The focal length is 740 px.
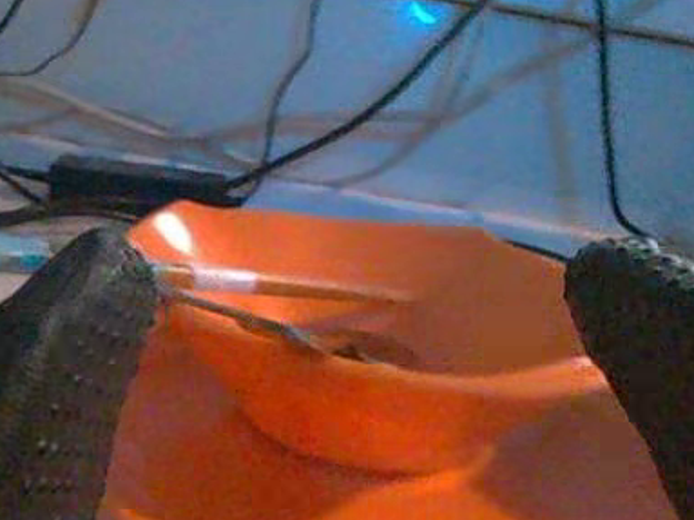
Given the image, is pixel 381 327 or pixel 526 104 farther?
pixel 526 104

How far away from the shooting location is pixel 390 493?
0.233 metres

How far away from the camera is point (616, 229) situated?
60.2cm

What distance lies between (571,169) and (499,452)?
1.209 ft

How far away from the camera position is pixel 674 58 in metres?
0.560

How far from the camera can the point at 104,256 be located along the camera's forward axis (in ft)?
0.295

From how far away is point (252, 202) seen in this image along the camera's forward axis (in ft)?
1.892

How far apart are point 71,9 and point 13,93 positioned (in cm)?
8.1

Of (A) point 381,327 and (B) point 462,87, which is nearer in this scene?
(A) point 381,327

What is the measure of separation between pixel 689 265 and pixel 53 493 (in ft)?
0.248

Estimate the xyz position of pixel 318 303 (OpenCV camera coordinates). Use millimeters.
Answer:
(-12, 19, 309)

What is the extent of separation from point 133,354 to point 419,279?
25.4 cm

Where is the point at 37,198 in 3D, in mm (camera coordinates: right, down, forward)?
(-219, -43, 505)

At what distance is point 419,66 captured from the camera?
1.546 ft

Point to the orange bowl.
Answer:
(365, 354)

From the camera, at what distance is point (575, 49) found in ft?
1.829

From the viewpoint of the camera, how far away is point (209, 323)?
0.192 m

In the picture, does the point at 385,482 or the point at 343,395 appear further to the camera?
the point at 385,482
